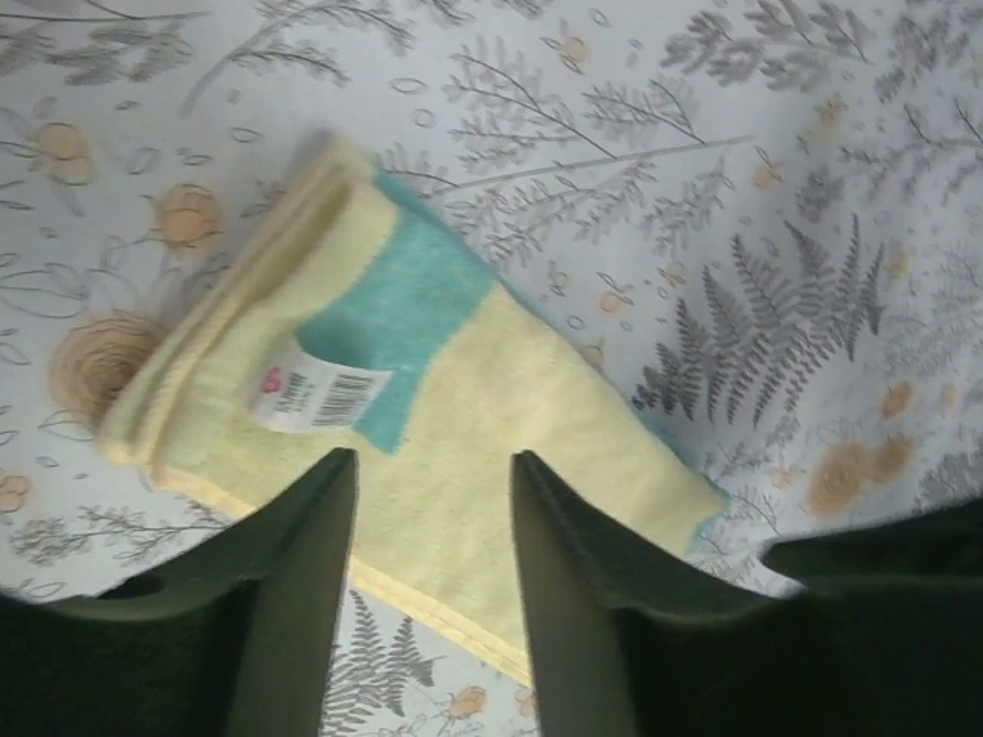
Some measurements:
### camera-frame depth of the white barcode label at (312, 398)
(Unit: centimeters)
Approximately 21 cm.

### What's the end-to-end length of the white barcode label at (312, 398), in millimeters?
It's 36 mm long.

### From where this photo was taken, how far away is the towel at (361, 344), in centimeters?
22 cm, roughly.

